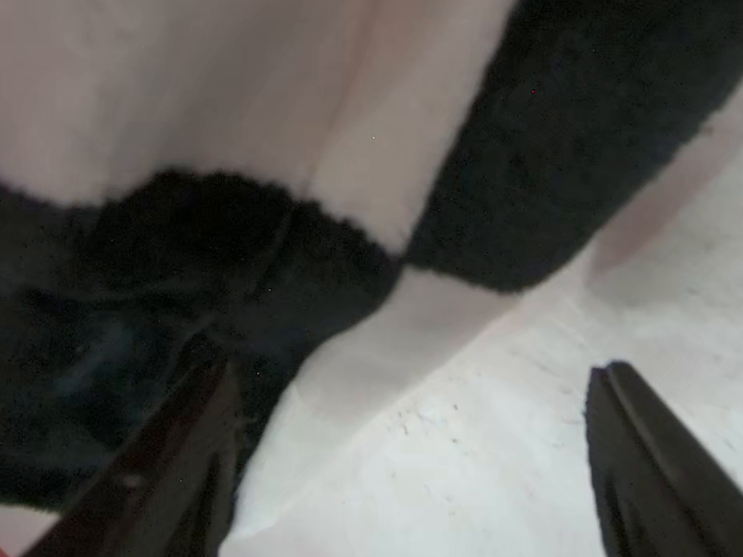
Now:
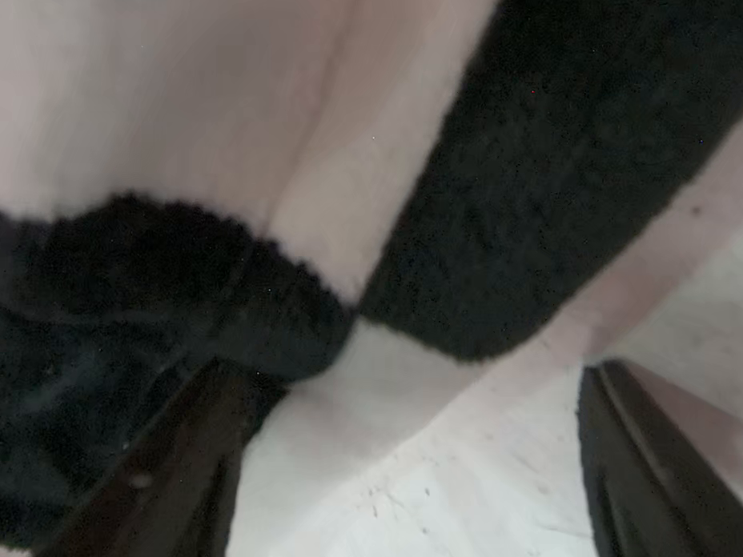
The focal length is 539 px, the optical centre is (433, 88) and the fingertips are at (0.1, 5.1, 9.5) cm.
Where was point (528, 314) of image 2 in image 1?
[567, 244]
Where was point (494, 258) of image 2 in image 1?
[537, 197]
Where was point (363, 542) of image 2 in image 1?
[395, 457]
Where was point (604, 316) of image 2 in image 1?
[621, 232]
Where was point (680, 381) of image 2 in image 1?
[691, 281]
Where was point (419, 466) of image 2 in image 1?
[448, 386]
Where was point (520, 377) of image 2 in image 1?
[548, 295]
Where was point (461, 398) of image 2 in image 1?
[494, 325]
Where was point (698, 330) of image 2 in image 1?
[709, 236]
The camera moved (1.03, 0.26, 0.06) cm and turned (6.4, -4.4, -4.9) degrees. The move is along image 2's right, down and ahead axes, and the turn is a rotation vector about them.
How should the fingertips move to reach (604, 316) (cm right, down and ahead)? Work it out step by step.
Match in image 1: (621, 232)
Lens distortion: small
With the camera's turn undone = (621, 232) rotated by (-6.4, 4.4, 4.9) degrees = (661, 323)
Disparity in x = 661 - 604 = 57 px
Pixels from centre = 661 - 433 = 228 px
Depth = (focal length * move right - pixels from centre * move ahead) / disparity = (539 * 1.03 - 228 * 0.06) / 57 = (555.17 - 13.68) / 57 = 541.49 / 57 = 9.5 cm
Right of the camera ≈ 3.0 cm
Down from the camera ≈ 3.7 cm
From the fingertips = (right, down, depth) - fingertips = (3.0, 3.7, 9.5) - (0.1, 5.1, 9.5) = (2.9, -1.4, 0.0) cm
Between the fingers? maybe
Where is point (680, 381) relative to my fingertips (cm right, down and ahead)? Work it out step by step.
Match in image 1: (691, 281)
Lens distortion: small
With the camera's turn undone = (691, 281) rotated by (-6.4, 4.4, 4.9) degrees = (737, 388)
Disparity in x = 737 - 680 = 57 px
Pixels from centre = 737 - 433 = 304 px
Depth = (focal length * move right - pixels from centre * move ahead) / disparity = (539 * 1.03 - 304 * 0.06) / 57 = (555.17 - 18.24) / 57 = 536.93 / 57 = 9.4 cm
Right of the camera ≈ 4.3 cm
Down from the camera ≈ 4.8 cm
From the fingertips = (right, down, depth) - fingertips = (4.3, 4.8, 9.4) - (0.1, 5.1, 9.5) = (4.2, -0.3, -0.1) cm
Between the fingers? maybe
